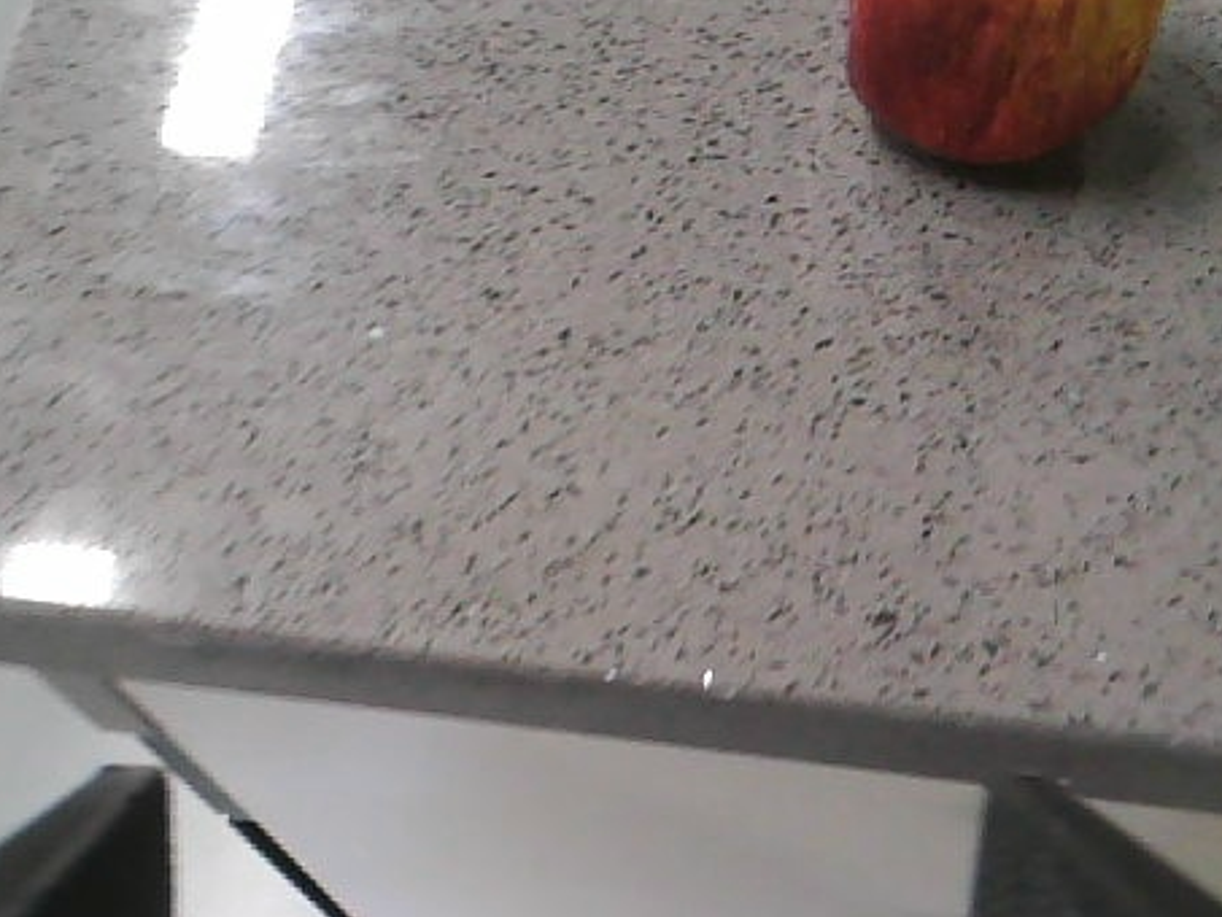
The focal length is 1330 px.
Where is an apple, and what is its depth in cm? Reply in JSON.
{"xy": [994, 39], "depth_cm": 26.1}
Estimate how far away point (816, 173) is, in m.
0.296
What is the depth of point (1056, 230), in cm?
28.9
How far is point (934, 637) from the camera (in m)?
0.248
